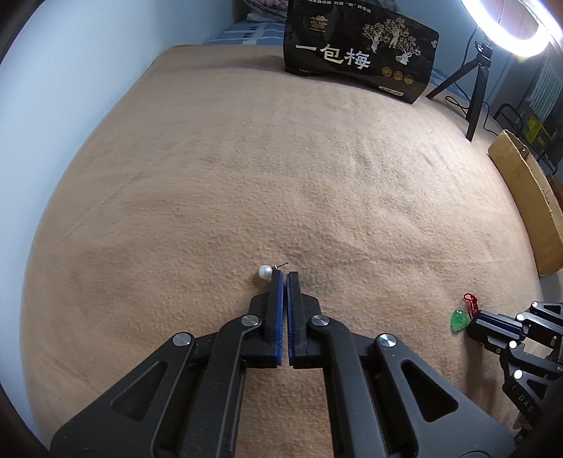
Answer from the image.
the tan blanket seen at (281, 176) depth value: 0.164 m
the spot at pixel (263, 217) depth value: 0.144 m
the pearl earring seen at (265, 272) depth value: 0.124 m
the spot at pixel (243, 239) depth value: 0.135 m
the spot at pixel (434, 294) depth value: 0.124 m
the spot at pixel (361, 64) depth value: 0.242 m
